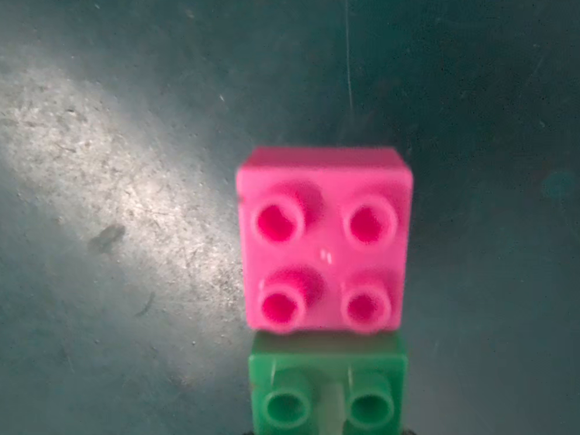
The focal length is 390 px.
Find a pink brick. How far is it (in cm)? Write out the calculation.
Location: (321, 200)
Edge pixels: (241, 240), (407, 240)
Size in pixels = 407 − 241 = 166 px
Real size ≈ 3.3 cm
Depth = focal length × real size / size in pixels = 390 × 3.3 / 166 = 7.8 cm
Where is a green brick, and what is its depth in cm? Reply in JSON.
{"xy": [325, 380], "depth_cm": 8.1}
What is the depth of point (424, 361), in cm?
20.5
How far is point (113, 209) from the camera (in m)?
0.18
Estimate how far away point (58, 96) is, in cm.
16.4
